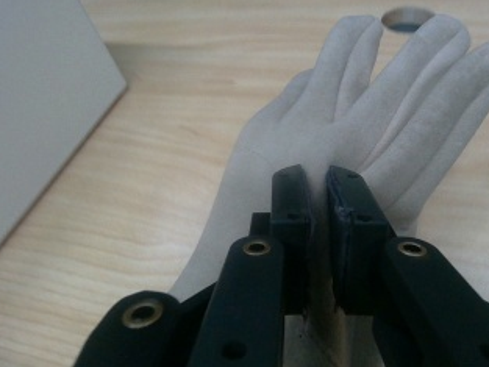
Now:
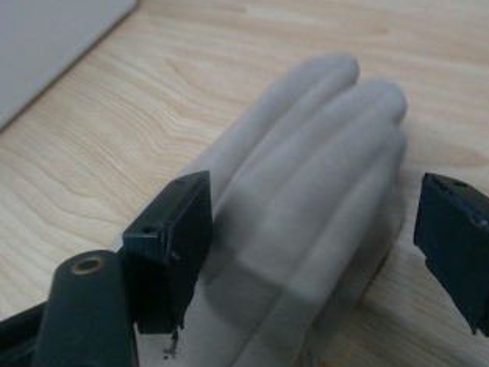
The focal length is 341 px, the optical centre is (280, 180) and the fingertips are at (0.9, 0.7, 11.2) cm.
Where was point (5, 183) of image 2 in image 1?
[60, 255]
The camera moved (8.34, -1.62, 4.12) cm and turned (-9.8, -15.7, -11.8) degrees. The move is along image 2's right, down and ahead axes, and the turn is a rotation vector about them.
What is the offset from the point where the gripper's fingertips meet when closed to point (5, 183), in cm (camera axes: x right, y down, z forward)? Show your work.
Same point in image 1: (60, 255)
Lens distortion: small
Corrected for the turn = (60, 255) rotated by (9.8, 15.7, 11.8) degrees = (173, 159)
Shift in x = 173 − 5 = 168 px
Pixels from centre = 173 − 280 = -107 px
Depth = (focal length × move right − pixels from centre × move ahead) ÷ shift = (341 × 8.34 − (-107) × 4.12) ÷ 168 = (2843.94 − (-440.84)) ÷ 168 = 3284.78 ÷ 168 = 19.6 cm
Right of the camera ≈ -16.0 cm
Down from the camera ≈ 0.2 cm
From the fingertips = (right, down, depth) − fingertips = (-16.0, 0.2, 19.6) − (0.9, 0.7, 11.2) = (-16.9, -0.5, 8.4) cm
Between the fingers? no
